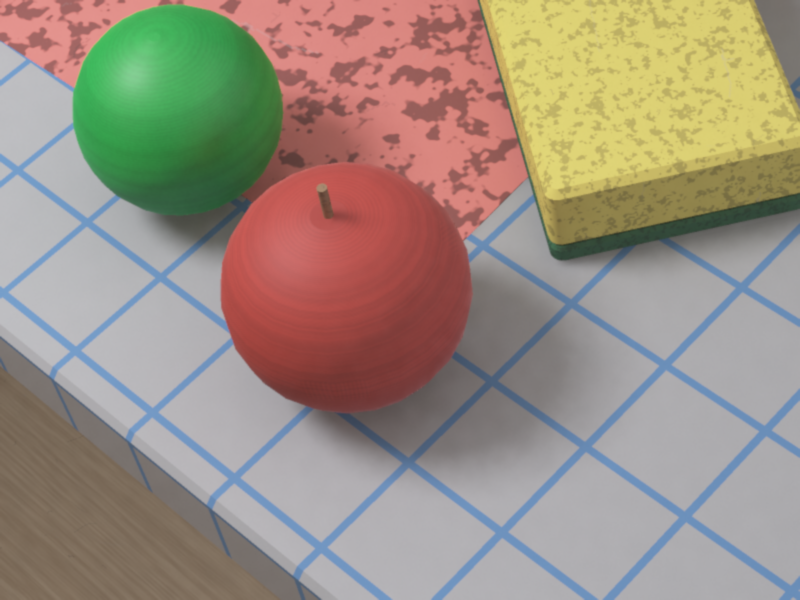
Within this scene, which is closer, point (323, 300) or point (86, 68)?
point (323, 300)

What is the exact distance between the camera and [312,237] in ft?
1.489

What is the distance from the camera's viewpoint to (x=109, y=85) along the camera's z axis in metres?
0.499

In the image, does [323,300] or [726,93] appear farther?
[726,93]

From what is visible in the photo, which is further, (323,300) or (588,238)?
(588,238)

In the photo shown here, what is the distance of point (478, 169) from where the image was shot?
53.5 cm

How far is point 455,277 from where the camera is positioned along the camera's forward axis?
1.520ft

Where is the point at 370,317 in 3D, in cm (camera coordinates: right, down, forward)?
(-0.7, 0.4, 45.0)

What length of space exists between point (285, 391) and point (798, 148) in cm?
14.4

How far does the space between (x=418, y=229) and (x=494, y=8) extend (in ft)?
0.327

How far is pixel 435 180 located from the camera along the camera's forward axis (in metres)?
0.534

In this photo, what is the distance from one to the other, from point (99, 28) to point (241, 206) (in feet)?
0.289

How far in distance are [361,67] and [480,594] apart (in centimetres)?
17.6

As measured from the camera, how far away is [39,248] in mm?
538

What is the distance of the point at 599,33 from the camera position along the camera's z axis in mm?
520

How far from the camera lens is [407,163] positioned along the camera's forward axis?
53.9 centimetres

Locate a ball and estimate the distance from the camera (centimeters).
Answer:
(177, 110), 49.5 centimeters

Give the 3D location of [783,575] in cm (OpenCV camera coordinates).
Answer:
(8.9, 6.4, 45.0)
